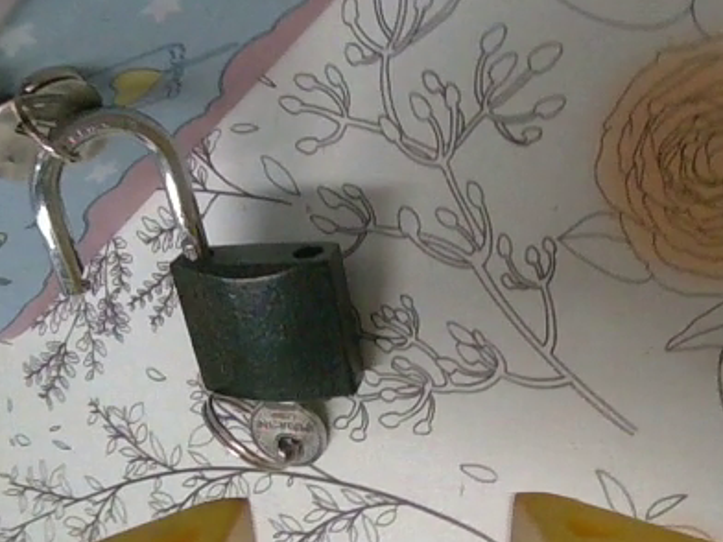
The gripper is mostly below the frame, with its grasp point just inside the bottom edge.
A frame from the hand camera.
- in gripper frame, up/down to the matte dark padlock at (268, 305), in m?
= 0.010 up
- hmm, the matte dark padlock at (268, 305)... left of my hand or right?
= left
- Estimate the distance from the camera to the matte dark padlock at (268, 305). (in m) Number only.
= 0.127
